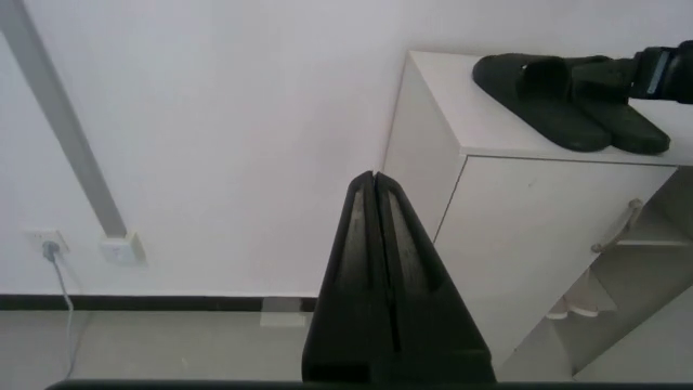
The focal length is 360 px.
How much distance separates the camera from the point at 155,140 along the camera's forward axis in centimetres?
56.7

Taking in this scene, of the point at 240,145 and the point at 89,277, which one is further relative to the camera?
the point at 89,277

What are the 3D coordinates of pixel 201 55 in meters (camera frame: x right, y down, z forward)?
(-0.198, -0.198, 0.490)

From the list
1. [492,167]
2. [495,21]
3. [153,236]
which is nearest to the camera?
[492,167]

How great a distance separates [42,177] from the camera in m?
0.597

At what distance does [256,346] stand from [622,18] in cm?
92.5

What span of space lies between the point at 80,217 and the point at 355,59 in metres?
0.582

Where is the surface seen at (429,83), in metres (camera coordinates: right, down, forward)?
(0.098, -0.132, 0.407)

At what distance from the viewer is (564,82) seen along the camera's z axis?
0.385 m

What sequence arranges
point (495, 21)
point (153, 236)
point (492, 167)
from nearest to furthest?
point (492, 167), point (495, 21), point (153, 236)

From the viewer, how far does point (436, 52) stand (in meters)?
0.505

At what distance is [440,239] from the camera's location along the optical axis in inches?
15.15

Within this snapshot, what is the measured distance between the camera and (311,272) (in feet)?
2.670

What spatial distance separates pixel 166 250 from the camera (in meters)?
0.733

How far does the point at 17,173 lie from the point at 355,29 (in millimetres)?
605

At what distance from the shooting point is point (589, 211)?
38.1 centimetres

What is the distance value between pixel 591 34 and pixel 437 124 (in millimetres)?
353

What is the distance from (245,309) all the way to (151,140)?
0.486 m

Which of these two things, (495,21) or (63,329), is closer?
(495,21)

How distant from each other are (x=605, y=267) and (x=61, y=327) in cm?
117.6

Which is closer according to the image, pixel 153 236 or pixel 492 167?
pixel 492 167

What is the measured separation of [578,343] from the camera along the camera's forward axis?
72.2 centimetres

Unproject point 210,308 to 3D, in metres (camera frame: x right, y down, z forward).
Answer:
(-0.327, 0.269, 0.861)
